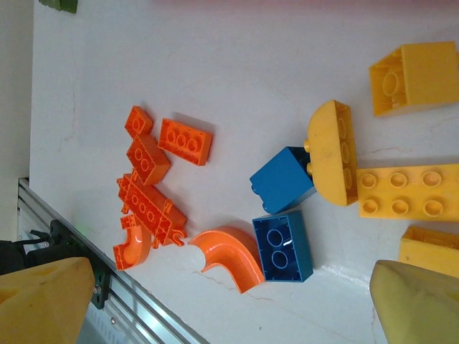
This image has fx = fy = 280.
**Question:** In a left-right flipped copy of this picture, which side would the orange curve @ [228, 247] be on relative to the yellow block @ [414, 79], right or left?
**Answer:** right

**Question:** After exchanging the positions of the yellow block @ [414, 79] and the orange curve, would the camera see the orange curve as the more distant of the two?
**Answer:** no

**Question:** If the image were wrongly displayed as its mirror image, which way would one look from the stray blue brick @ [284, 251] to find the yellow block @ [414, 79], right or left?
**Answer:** left

